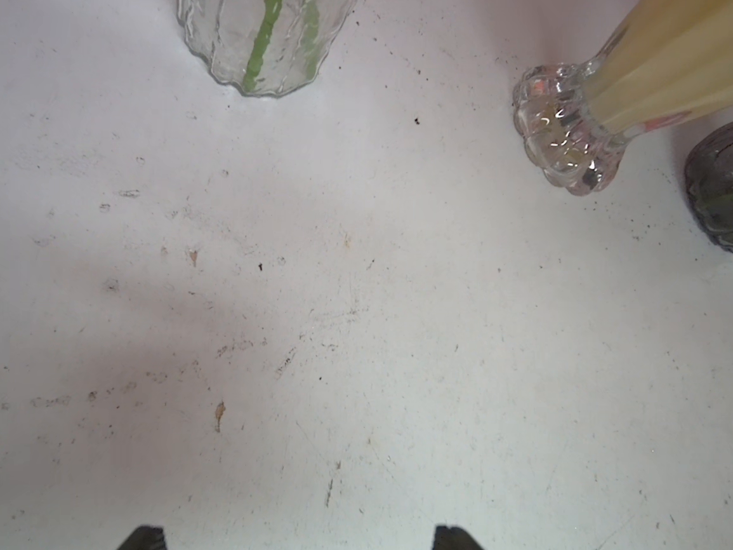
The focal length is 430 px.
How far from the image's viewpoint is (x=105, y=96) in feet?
0.565

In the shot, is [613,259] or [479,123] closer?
[479,123]

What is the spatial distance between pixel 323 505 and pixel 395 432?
4.6 centimetres

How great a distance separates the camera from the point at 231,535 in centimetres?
14.8

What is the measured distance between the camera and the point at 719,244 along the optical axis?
40.4 cm

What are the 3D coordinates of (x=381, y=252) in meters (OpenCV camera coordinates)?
(0.006, -0.010, 0.223)

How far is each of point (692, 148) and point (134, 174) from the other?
448mm

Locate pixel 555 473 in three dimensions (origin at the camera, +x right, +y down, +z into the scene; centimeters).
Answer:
(9.9, 10.0, 24.1)

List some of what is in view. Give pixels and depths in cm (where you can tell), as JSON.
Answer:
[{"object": "white table", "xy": [277, 331], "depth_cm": 18.2}, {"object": "clear vase", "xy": [271, 16]}]

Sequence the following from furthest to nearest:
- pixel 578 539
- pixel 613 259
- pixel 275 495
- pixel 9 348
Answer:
pixel 613 259
pixel 578 539
pixel 275 495
pixel 9 348

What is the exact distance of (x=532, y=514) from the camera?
224 millimetres

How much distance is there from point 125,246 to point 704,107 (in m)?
0.300

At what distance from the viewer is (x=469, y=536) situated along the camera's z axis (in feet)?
0.290

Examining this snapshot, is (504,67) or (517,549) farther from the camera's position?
(504,67)

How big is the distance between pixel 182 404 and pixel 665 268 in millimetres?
354

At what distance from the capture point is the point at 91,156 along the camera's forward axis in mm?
162

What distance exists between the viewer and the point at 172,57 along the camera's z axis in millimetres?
195

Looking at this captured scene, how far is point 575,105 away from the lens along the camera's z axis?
305 mm
